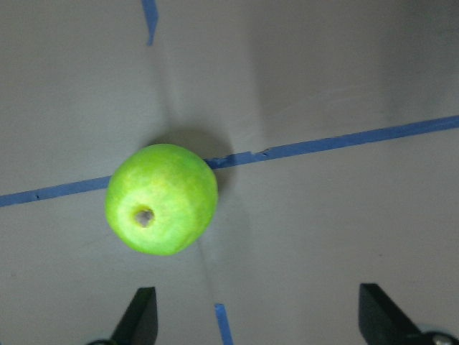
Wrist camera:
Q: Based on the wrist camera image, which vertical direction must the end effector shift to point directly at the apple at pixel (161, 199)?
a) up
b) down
a
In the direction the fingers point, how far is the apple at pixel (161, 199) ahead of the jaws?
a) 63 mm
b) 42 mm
b
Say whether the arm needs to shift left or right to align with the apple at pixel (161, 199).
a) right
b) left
b
